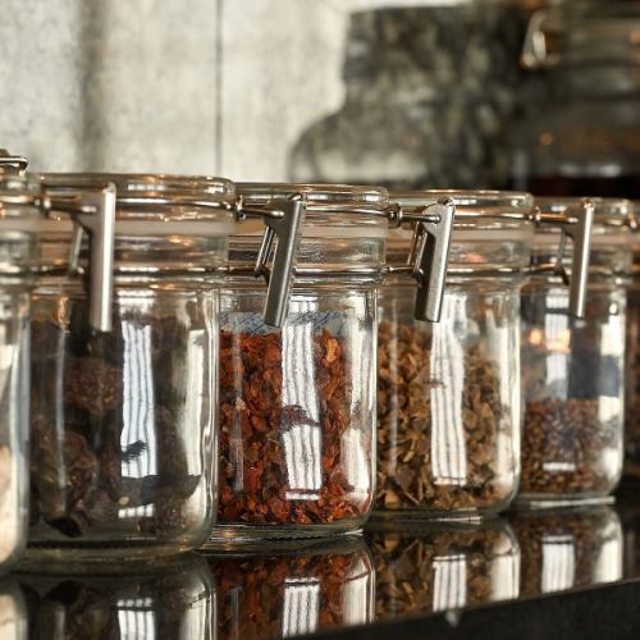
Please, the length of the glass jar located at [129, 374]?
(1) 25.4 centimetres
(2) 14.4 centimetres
2
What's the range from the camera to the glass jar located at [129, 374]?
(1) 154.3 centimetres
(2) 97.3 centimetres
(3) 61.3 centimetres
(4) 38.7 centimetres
2
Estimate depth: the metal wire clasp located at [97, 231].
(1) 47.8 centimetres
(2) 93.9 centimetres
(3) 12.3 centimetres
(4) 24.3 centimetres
2
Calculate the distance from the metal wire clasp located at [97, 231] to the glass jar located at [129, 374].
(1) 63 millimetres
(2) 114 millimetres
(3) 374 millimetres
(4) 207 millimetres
1
